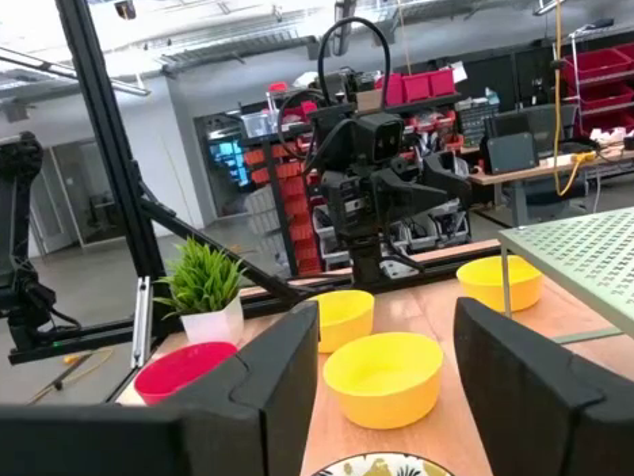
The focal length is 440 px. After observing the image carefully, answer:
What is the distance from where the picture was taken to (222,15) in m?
4.082

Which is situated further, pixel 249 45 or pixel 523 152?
pixel 249 45

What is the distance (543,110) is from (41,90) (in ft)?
16.385

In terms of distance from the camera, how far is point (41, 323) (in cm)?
78.0

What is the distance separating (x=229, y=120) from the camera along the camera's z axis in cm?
507.1

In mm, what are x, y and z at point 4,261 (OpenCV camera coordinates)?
(-494, 37, 720)

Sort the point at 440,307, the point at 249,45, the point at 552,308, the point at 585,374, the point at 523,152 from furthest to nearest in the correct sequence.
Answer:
1. the point at 249,45
2. the point at 523,152
3. the point at 440,307
4. the point at 552,308
5. the point at 585,374

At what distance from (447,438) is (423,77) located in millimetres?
2085

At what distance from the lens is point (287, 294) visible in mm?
742

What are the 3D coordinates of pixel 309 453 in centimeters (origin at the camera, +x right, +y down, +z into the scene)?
(-0.6, 19.1, 38.9)

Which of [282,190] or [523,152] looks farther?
[282,190]

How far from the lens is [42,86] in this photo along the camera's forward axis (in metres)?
4.884

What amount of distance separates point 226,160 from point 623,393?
527.8cm

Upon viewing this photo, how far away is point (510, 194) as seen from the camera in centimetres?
259.5

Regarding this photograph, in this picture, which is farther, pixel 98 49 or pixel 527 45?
pixel 527 45

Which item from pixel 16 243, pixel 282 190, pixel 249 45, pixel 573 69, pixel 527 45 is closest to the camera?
pixel 16 243

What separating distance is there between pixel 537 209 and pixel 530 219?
7.6 centimetres

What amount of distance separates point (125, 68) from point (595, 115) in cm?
462.7

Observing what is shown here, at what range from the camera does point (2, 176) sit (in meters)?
0.766

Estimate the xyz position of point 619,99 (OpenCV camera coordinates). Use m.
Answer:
(2.596, -1.185, 3.602)

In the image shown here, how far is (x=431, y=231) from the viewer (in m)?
2.307

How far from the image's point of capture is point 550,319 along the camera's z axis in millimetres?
522

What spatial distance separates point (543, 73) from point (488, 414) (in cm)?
496.7
